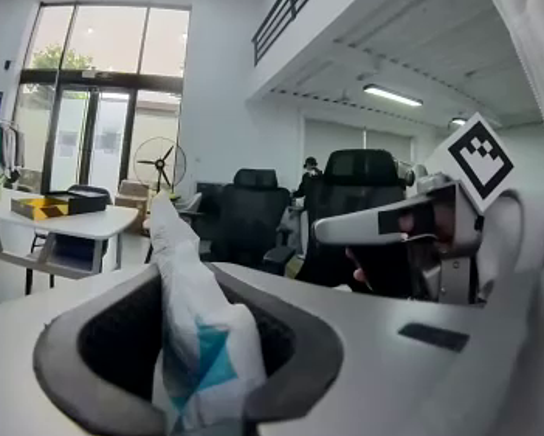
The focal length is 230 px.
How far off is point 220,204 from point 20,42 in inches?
204.90

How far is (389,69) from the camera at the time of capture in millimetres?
2720

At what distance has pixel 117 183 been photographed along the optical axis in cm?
357.6

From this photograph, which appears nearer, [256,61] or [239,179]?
[239,179]

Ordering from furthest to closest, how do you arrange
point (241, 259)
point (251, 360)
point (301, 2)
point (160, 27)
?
point (160, 27)
point (301, 2)
point (241, 259)
point (251, 360)

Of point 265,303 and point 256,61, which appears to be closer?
point 265,303

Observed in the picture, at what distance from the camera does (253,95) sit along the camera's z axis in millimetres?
3699

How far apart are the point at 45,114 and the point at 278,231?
473.3 cm

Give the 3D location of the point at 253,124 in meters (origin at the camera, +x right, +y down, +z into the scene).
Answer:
(-0.273, -1.676, 4.100)

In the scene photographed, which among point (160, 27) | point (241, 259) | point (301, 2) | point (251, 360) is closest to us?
point (251, 360)

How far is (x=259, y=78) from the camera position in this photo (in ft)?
11.11

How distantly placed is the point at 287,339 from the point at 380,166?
1.22 m

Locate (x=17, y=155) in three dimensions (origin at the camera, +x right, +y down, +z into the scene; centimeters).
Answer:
(-418.3, -76.8, 229.8)

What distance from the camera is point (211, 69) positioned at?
11.790 feet

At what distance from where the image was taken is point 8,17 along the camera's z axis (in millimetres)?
1450

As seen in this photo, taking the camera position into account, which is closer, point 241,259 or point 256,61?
point 241,259

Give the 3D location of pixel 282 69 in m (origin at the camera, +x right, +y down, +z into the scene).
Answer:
(0.250, -1.814, 2.627)

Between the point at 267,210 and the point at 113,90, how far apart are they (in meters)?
3.84

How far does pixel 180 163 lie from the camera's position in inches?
142.06

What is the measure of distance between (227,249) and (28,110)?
4752 mm

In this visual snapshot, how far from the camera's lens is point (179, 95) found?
11.933ft

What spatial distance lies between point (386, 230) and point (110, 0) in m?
5.90

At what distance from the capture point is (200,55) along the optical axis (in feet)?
11.35
